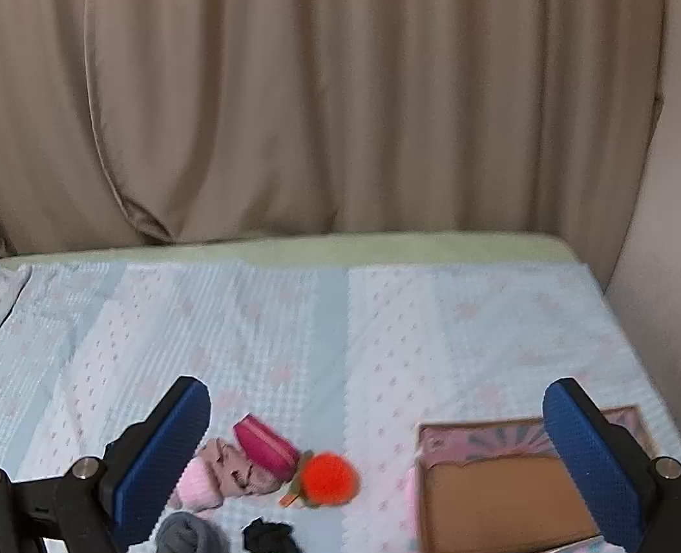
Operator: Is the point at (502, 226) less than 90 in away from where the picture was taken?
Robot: yes
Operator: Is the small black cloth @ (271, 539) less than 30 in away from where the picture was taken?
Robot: yes
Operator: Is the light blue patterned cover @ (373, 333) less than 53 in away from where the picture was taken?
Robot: yes
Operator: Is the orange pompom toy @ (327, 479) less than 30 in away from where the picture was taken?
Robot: yes
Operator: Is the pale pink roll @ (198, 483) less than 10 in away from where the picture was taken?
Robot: no
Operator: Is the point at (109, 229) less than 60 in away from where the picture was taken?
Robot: yes
